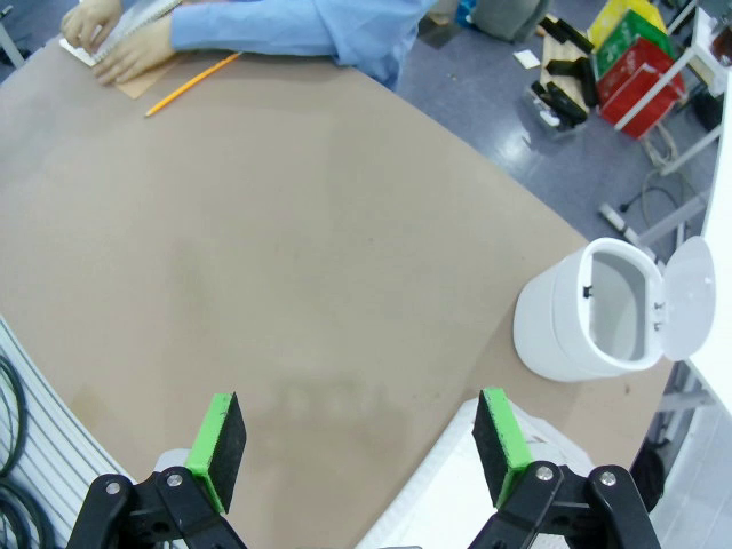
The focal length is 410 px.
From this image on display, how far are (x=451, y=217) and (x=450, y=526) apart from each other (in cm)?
37.3

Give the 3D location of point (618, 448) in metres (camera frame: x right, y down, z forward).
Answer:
(0.339, 0.223, 0.458)

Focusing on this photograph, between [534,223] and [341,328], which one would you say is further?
[534,223]

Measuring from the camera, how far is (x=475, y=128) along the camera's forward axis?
5.531ft

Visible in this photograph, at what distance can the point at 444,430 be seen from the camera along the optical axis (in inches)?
17.32

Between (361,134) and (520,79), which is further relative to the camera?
(520,79)

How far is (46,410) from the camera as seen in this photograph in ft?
1.618

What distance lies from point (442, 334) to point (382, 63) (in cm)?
42.0

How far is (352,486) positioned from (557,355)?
258 millimetres

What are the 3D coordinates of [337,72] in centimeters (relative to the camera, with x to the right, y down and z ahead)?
(-4.4, -31.2, 55.9)

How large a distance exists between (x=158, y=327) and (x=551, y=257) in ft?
1.642

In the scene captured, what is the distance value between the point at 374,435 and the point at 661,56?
2290mm

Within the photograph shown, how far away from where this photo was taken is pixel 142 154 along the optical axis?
0.481 metres

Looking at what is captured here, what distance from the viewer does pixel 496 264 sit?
50.5cm

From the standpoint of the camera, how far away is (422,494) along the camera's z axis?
413 millimetres

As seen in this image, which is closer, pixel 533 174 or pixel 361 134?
pixel 361 134

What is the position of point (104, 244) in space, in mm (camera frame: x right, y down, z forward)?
(-326, -49, 443)

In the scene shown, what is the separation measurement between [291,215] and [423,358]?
0.228 meters

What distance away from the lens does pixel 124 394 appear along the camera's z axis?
1.314ft

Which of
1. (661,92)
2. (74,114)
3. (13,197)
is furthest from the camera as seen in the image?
(661,92)

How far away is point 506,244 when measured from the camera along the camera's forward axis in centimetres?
51.5

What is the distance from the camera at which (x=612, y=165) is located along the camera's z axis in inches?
69.79

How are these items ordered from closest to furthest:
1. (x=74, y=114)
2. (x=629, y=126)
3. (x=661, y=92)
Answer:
1. (x=74, y=114)
2. (x=661, y=92)
3. (x=629, y=126)
